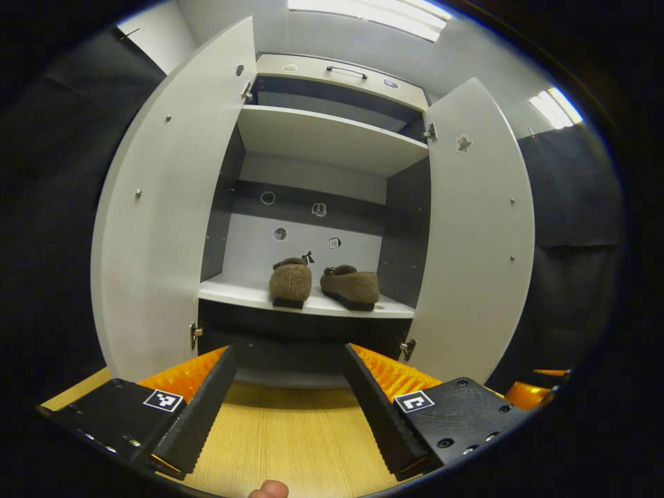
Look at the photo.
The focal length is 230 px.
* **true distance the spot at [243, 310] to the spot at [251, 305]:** 28 cm
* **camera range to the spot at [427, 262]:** 48 cm
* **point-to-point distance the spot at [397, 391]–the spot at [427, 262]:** 44 cm
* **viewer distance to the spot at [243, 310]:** 61 cm
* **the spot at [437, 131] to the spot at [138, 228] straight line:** 64 cm
